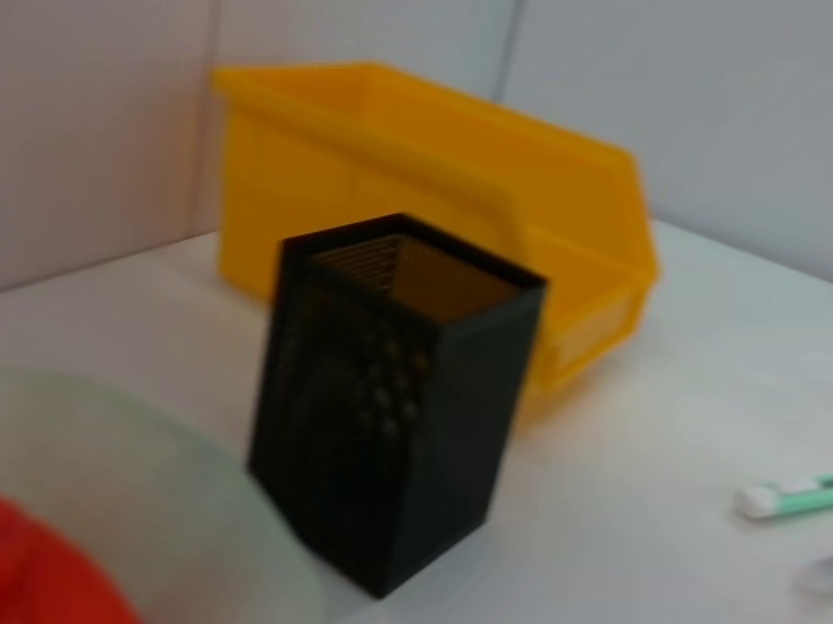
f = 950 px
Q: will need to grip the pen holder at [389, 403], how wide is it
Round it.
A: roughly 10 centimetres
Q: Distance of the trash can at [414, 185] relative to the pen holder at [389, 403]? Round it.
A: roughly 15 centimetres
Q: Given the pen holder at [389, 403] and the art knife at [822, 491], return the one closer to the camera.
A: The pen holder is closer.
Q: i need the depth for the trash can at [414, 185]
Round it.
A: It's roughly 44 centimetres from the lens.
